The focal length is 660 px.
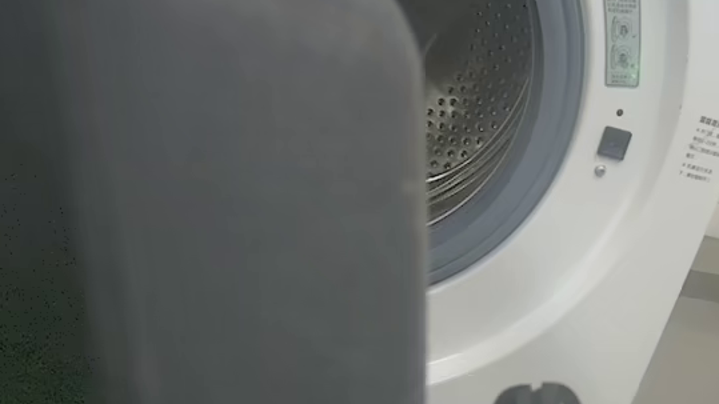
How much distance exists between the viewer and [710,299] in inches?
51.05

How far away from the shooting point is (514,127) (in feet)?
1.501

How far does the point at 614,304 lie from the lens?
485mm

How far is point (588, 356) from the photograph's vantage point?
0.505m

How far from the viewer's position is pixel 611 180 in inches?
18.07

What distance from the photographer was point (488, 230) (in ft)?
1.569

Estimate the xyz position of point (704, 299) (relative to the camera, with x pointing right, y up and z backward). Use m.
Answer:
(0.724, -0.201, -1.295)

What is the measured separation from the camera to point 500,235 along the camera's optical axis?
479 millimetres

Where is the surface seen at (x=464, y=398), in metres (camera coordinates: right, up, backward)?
(0.080, -0.156, -0.522)

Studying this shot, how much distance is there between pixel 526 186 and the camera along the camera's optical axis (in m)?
0.464

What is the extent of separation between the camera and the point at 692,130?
42.6 cm
